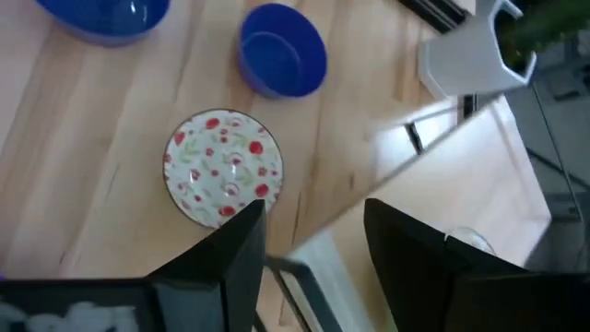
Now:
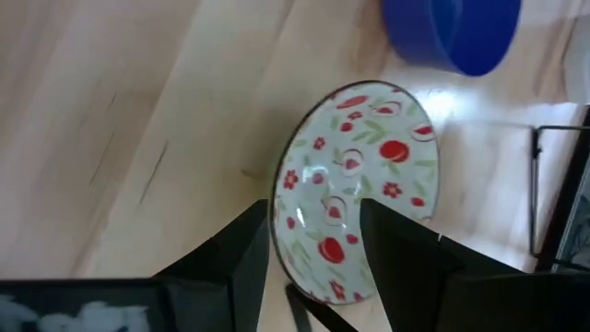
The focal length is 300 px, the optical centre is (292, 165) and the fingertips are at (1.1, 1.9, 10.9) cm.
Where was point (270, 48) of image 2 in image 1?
[173, 105]
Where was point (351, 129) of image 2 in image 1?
[227, 140]
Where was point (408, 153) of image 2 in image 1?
[262, 146]
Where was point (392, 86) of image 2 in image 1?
[229, 110]
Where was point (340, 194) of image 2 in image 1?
[233, 181]
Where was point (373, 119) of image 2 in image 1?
[235, 131]
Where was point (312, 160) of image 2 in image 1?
[209, 163]
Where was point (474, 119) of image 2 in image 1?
[343, 126]
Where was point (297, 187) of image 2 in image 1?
[200, 179]
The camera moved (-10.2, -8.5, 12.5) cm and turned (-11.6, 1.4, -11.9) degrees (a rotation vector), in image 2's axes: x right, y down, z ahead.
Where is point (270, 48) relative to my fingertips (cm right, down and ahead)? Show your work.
Same point in image 1: (173, 105)
Lens distortion: small
Without the rotation = (173, 105) rotated by (11.6, -1.4, 11.9) degrees = (178, 11)
Disparity in x = 178 - 270 = -92 px
Pixels from centre = 178 - 292 = -114 px
Depth = (focal length · move right - pixels from centre · move ahead) / disparity = (300 · (-10.2) - (-114) · 12.5) / (-92) = (-3060 - (-1425)) / (-92) = -1635 / (-92) = 17.8 cm
Right of the camera = (x - centre x) · depth / focal length = (270 - 292) · 17.8 / 300 = -1.3 cm
Down from the camera = (y - centre y) · depth / focal length = (48 - 165) · 17.8 / 300 = -6.9 cm
From the fingertips = (right, down, depth) - fingertips = (-1.3, -6.9, 17.8) - (1.1, 1.9, 10.9) = (-2.4, -8.8, 6.9) cm
Between the fingers? no
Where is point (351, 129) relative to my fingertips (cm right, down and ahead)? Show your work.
Same point in image 1: (227, 140)
Lens distortion: small
Without the rotation = (227, 140) rotated by (11.6, -1.4, 11.9) degrees = (230, 62)
Disparity in x = 230 - 351 = -121 px
Pixels from centre = 230 - 292 = -62 px
Depth = (focal length · move right - pixels from centre · move ahead) / disparity = (300 · (-10.2) - (-62) · 12.5) / (-121) = (-3060 - (-775)) / (-121) = -2285 / (-121) = 18.9 cm
Right of the camera = (x - centre x) · depth / focal length = (351 - 292) · 18.9 / 300 = 3.7 cm
Down from the camera = (y - centre y) · depth / focal length = (129 - 165) · 18.9 / 300 = -2.3 cm
From the fingertips = (right, down, depth) - fingertips = (3.7, -2.3, 18.9) - (1.1, 1.9, 10.9) = (2.6, -4.2, 8.0) cm
Between the fingers? no
